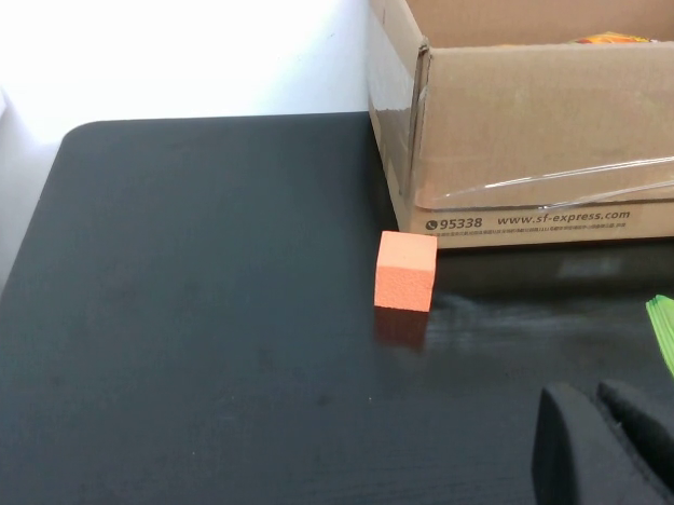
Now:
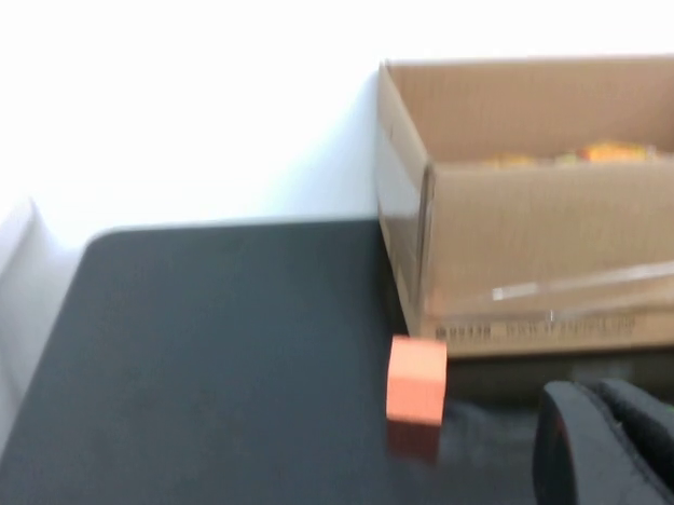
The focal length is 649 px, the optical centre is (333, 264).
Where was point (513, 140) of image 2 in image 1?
[513, 29]
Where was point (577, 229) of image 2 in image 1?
[576, 115]
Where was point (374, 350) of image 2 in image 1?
[364, 244]
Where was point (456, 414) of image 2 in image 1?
[445, 304]
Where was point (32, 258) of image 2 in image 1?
[10, 153]
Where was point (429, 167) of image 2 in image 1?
[424, 47]
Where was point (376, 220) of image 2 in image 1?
[367, 115]
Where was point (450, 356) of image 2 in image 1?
[440, 248]
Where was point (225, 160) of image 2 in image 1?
[208, 48]
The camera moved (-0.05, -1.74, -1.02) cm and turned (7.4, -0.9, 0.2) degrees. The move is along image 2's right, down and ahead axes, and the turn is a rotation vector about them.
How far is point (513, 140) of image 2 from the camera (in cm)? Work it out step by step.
Match in image 1: (513, 29)
Lens distortion: small
With the camera's turn undone = (513, 29) rotated by (-7.4, 0.9, -0.2) degrees = (516, 119)
Parallax in y = 119 − 140 = -21 px
Pixels from centre = 119 − 264 = -145 px
Depth = (focal length × move down − pixels from centre × move ahead) / parallax = (649 × (-1.74) − (-145) × (-1.02)) / (-21) = (-1129.26 − 147.9) / (-21) = -1277.16 / (-21) = 60.8 cm
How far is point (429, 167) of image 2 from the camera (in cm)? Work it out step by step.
Match in image 1: (424, 47)
Lens distortion: small
With the camera's turn undone = (424, 47) rotated by (-7.4, 0.9, -0.2) degrees = (431, 136)
Parallax in y = 136 − 167 = -31 px
Pixels from centre = 136 − 264 = -128 px
Depth = (focal length × move down − pixels from centre × move ahead) / parallax = (649 × (-1.74) − (-128) × (-1.02)) / (-31) = (-1129.26 − 130.56) / (-31) = -1259.82 / (-31) = 40.6 cm
